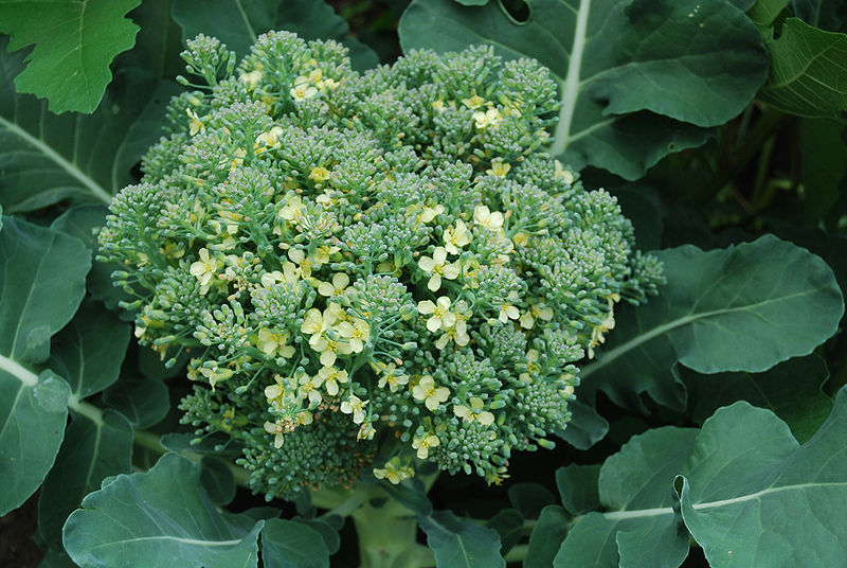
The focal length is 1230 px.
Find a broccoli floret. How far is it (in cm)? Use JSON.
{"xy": [371, 261], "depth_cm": 35.1}
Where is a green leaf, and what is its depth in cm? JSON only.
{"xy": [768, 393], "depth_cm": 43.7}
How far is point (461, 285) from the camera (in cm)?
36.1
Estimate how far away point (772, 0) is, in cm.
42.5
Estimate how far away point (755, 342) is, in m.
0.416
